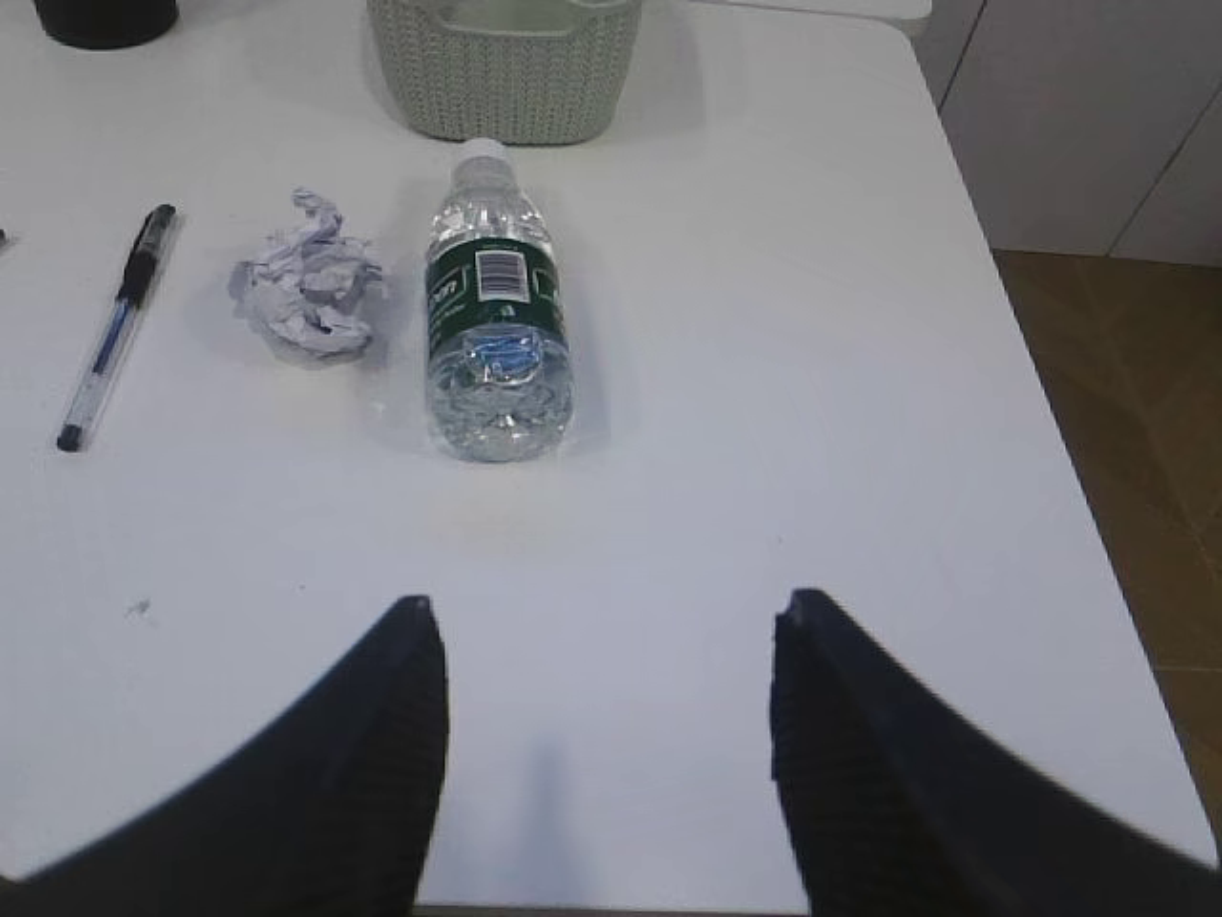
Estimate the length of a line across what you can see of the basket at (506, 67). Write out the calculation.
Physical size ≈ 13.6 cm
Edge pixels: (382, 73), (627, 73)
Size in the image = 627 − 382 = 245 px
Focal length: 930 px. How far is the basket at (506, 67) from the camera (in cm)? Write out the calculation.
Depth = focal length × physical size / size in the image = 930 × 13.6 / 245 = 51.6 cm
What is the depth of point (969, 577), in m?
0.40
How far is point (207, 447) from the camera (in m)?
0.40
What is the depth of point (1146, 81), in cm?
140.6
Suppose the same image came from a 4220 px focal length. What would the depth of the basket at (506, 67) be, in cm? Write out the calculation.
Depth = focal length × physical size / size in the image = 4220 × 13.6 / 245 = 234.3 cm
